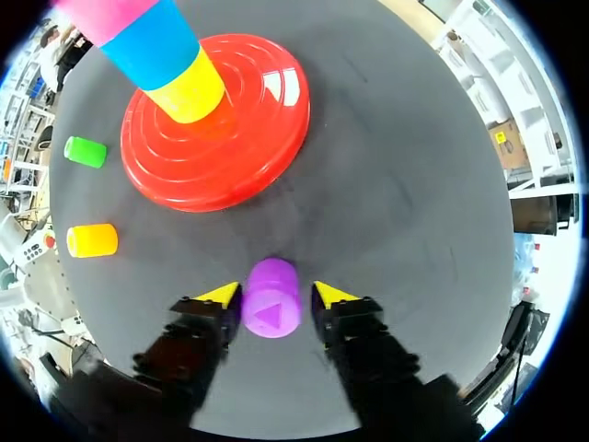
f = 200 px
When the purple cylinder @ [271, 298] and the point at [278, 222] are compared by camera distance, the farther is the point at [278, 222].
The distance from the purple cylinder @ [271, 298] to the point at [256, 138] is 9.5 cm.
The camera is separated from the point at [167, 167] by 11.8 cm.
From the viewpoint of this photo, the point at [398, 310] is 13.4 cm away.
